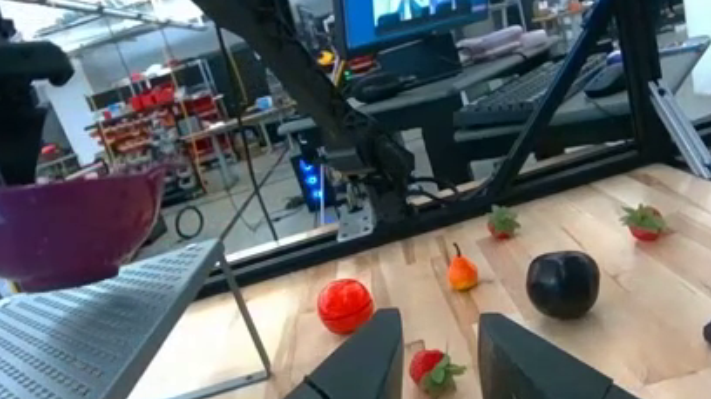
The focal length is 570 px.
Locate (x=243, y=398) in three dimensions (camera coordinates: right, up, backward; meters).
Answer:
(-0.102, -0.182, -0.512)

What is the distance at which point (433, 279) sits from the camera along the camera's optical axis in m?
0.632

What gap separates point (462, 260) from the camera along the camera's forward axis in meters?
0.599

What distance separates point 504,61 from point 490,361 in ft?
4.340

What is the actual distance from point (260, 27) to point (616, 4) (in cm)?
43.8

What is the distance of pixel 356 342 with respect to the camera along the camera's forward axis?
8.8cm

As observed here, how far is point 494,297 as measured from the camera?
550mm

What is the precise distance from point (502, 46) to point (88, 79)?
3.495m

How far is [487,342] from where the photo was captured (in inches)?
3.68

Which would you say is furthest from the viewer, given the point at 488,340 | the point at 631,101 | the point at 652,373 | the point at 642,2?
the point at 631,101

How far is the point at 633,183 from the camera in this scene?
28.28 inches

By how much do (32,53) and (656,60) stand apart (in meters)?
0.708

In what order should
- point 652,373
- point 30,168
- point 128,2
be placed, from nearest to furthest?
1. point 652,373
2. point 30,168
3. point 128,2

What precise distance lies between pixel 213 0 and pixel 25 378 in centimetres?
43.8

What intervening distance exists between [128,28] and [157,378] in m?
4.016

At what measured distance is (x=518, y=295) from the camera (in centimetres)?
53.8

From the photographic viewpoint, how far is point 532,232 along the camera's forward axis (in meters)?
0.670

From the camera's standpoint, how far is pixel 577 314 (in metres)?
0.452

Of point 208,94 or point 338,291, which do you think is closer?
point 338,291

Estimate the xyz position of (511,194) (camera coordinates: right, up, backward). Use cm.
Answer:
(22.1, 0.7, -78.8)

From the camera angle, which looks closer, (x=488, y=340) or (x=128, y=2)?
(x=488, y=340)

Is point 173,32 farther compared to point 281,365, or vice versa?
point 173,32

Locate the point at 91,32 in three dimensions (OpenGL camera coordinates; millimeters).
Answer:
(-1818, 1149, -4072)
